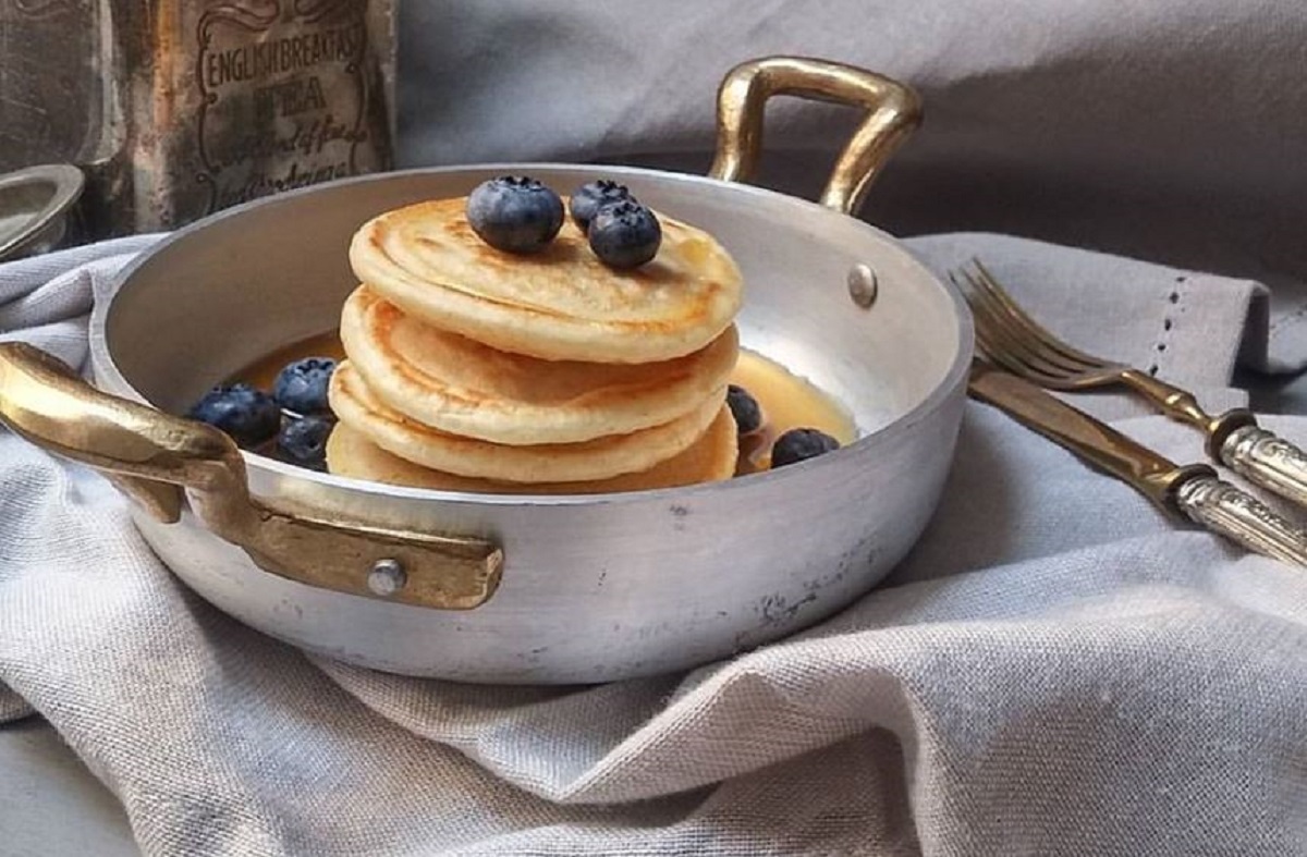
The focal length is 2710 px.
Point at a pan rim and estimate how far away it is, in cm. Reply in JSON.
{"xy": [548, 501], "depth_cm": 44.7}
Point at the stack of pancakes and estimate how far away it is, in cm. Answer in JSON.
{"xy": [530, 359], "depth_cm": 48.6}
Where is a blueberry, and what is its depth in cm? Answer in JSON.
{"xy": [515, 213], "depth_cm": 49.2}
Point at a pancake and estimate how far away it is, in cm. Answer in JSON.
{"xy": [664, 473], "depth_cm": 50.3}
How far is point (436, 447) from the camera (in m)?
0.481
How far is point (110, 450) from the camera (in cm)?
43.0
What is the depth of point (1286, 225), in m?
0.680
